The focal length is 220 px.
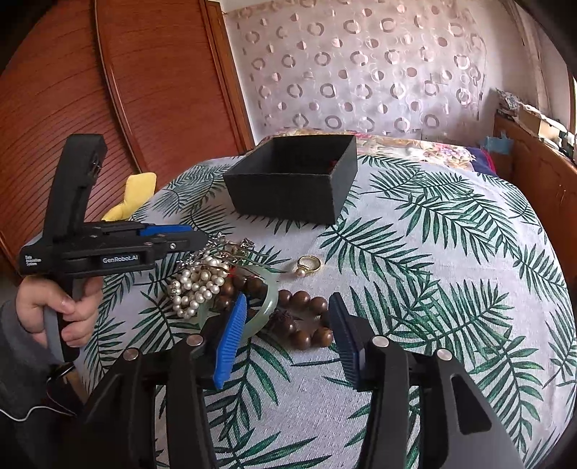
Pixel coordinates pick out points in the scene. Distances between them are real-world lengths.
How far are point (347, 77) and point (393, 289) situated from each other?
2053 mm

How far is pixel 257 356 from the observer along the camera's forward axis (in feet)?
0.456

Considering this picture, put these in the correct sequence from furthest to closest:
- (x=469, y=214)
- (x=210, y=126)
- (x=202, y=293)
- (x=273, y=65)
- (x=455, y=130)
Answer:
1. (x=273, y=65)
2. (x=455, y=130)
3. (x=210, y=126)
4. (x=469, y=214)
5. (x=202, y=293)

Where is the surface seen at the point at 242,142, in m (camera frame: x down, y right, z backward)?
(-0.682, -0.300, -1.370)

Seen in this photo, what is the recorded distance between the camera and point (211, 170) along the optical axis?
1.414 feet

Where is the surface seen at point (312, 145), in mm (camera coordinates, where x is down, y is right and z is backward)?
(-137, 36, -290)

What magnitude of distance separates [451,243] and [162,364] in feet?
0.767

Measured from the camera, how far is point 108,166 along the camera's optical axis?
64.1 centimetres

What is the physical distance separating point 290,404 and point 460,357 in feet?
0.384

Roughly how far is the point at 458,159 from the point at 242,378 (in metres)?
1.312

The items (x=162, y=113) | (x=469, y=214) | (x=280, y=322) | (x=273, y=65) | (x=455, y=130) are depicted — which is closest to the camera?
(x=280, y=322)

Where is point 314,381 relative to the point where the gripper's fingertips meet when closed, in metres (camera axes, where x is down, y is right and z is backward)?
(0.050, 0.016, 0.009)

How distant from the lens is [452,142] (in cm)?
145.3

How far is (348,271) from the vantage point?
17.8 cm

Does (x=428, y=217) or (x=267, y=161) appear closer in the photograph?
(x=428, y=217)

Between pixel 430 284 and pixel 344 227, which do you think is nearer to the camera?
pixel 430 284

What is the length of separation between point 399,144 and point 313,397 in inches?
52.21

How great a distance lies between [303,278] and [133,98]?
1.024 meters

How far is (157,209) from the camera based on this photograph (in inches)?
13.91

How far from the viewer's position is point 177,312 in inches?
6.74

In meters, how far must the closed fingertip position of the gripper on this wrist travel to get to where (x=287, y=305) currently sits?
0.034

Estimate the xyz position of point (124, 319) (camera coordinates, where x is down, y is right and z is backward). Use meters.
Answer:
(0.082, -0.174, -0.180)

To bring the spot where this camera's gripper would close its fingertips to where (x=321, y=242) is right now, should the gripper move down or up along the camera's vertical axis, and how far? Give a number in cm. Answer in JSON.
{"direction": "up", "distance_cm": 3.8}

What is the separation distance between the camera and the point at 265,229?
241mm

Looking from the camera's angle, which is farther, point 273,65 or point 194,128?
point 273,65

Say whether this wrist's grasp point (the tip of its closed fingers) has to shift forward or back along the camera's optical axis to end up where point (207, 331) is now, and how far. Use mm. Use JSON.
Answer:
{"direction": "back", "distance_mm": 48}

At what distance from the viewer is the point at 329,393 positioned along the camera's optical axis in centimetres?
11.2
